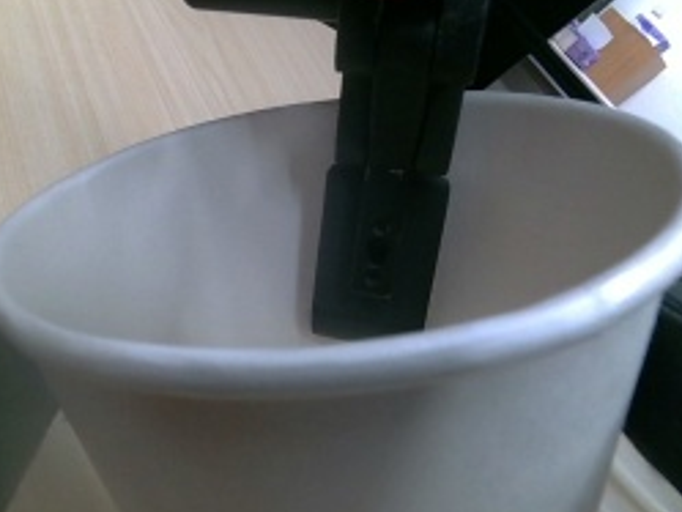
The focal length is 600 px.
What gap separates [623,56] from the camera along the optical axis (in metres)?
4.259

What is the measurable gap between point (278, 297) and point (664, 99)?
15.026ft

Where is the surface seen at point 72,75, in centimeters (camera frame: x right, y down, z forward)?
(-11.7, -7.9, 24.6)

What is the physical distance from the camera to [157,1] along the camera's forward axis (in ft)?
1.152

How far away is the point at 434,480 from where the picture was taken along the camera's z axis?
53mm

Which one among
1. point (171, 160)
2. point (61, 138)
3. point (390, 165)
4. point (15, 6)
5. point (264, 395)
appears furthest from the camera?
point (15, 6)

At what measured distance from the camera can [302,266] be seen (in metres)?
0.121

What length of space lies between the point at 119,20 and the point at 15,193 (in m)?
0.159

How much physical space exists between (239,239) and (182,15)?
0.299m

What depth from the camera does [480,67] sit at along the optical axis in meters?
1.440

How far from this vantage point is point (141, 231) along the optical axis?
10.1 cm

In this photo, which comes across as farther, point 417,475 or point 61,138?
point 61,138

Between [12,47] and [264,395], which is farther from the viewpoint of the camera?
[12,47]

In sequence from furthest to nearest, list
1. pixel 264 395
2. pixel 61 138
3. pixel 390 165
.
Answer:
pixel 61 138, pixel 390 165, pixel 264 395

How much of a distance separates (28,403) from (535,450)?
6.0cm

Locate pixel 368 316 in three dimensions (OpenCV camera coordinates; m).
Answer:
(0.004, 0.010, 0.102)

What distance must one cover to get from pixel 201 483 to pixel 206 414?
11 millimetres

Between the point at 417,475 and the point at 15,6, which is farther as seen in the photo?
the point at 15,6

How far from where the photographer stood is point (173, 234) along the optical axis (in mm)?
107

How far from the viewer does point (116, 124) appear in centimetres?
24.9

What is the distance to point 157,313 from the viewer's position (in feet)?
0.333

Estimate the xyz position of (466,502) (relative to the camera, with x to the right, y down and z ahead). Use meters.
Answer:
(0.011, 0.023, 0.057)
